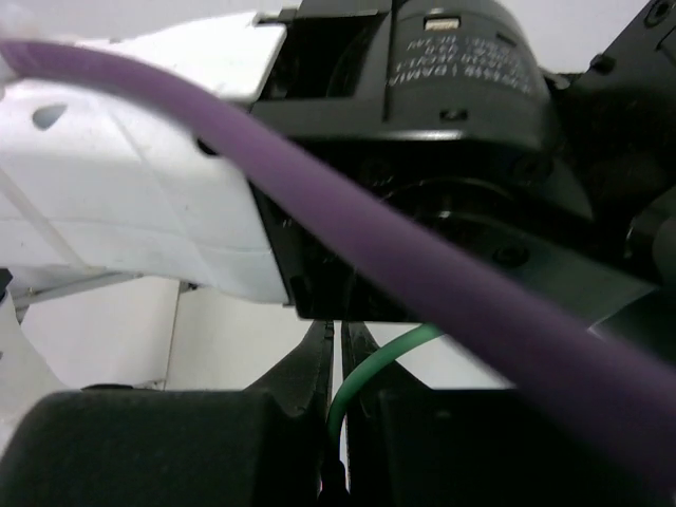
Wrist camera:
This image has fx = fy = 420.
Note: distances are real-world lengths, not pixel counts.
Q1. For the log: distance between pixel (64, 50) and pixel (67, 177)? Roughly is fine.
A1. 0.03m.

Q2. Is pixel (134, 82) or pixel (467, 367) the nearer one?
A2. Pixel (134, 82).

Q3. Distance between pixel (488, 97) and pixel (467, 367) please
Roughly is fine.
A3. 0.45m.

